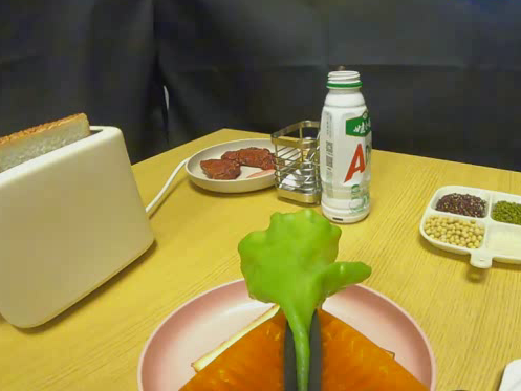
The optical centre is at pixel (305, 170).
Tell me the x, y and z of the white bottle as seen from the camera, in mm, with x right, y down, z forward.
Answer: (46, -26, 378)
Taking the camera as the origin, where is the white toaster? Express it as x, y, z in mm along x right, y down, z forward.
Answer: (-230, 68, 243)
